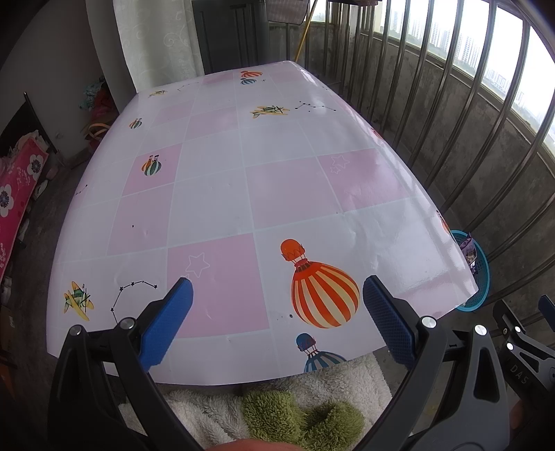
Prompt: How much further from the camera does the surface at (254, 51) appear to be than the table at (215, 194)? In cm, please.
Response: 53.4

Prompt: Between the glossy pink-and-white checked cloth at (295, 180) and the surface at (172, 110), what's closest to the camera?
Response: glossy pink-and-white checked cloth at (295, 180)

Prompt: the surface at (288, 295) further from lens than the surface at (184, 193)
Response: no

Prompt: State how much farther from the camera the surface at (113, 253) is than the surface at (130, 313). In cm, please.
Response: 3.8

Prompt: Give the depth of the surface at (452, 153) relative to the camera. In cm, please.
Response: 64.3

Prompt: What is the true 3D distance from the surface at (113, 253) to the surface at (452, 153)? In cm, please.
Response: 108.5

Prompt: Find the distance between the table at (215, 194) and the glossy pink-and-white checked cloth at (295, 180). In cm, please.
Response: 9.7

